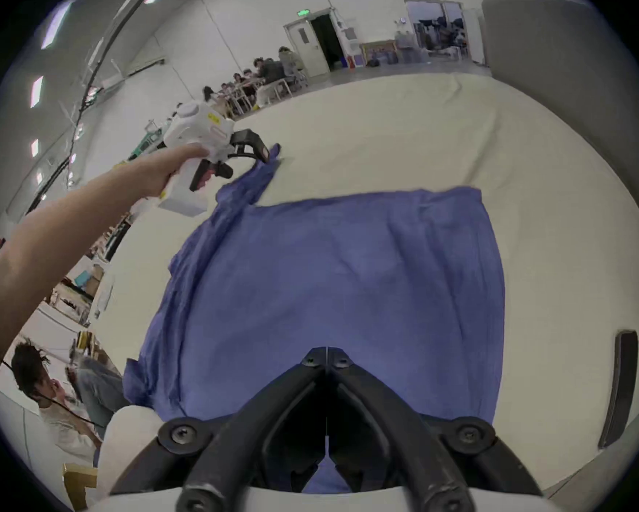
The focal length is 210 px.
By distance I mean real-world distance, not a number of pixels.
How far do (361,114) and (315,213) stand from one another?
0.418m

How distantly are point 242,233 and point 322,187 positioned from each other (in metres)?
0.159

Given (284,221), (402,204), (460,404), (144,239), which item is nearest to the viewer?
(460,404)

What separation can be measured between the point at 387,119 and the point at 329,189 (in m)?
0.298

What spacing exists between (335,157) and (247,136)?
183 millimetres

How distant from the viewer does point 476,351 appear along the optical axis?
0.139 m

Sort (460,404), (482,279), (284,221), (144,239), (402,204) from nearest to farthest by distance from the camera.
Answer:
(460,404) → (482,279) → (402,204) → (284,221) → (144,239)

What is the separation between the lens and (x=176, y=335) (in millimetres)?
265

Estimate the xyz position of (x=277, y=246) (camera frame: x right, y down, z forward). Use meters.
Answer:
(-0.062, -0.013, 0.300)

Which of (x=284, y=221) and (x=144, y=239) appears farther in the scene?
(x=144, y=239)

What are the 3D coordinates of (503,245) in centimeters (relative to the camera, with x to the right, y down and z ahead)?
(21.5, -1.4, 17.8)

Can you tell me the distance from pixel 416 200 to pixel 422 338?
18.1 cm

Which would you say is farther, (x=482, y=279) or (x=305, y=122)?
(x=305, y=122)

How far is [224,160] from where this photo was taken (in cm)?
37.6

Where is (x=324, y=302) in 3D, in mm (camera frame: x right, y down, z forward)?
(5, 51, 224)

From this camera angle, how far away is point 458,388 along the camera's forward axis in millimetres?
129

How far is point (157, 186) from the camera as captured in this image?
0.262 metres

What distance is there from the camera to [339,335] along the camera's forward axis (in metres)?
0.197

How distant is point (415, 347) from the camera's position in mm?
164

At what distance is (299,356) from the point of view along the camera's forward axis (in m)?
0.198

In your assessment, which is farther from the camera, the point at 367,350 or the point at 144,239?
the point at 144,239

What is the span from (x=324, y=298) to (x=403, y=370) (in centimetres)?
11.3

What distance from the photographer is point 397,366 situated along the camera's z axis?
160 millimetres
